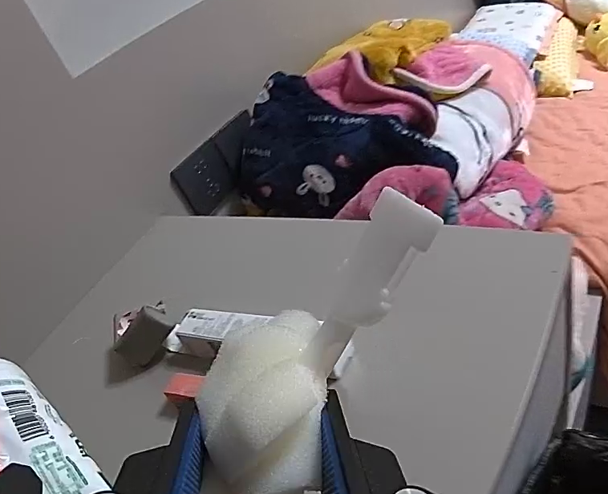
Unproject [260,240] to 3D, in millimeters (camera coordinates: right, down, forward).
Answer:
(-43, -6, 487)

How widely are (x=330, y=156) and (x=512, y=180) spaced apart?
30.8 centimetres

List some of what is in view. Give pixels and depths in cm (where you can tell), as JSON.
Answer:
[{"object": "cream foam wad", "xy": [266, 398], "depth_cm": 10.9}, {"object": "white carton box", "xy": [226, 325]}, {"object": "white plastic handle", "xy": [378, 269], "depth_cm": 10.5}, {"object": "small grey wrapper", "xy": [142, 334], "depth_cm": 38.0}]

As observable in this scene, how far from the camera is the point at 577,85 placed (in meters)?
1.04

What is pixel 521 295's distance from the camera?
30.4cm

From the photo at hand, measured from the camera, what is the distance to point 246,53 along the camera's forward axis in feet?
2.40

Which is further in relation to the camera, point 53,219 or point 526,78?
point 526,78

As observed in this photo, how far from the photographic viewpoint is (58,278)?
20.73 inches

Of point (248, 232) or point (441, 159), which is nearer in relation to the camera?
point (248, 232)

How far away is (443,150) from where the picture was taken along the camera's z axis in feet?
1.92

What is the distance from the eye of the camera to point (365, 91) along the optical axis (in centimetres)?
60.8

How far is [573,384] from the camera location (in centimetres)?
47.7

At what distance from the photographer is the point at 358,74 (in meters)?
0.60

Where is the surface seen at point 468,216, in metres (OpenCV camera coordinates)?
(0.226, -0.044, 0.653)

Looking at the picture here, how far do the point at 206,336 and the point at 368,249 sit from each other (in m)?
0.27

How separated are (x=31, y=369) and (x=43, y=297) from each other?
87mm

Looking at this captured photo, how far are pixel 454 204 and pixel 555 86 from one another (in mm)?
748

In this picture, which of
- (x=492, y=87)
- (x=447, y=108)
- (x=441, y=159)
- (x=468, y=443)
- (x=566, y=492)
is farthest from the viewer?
(x=492, y=87)
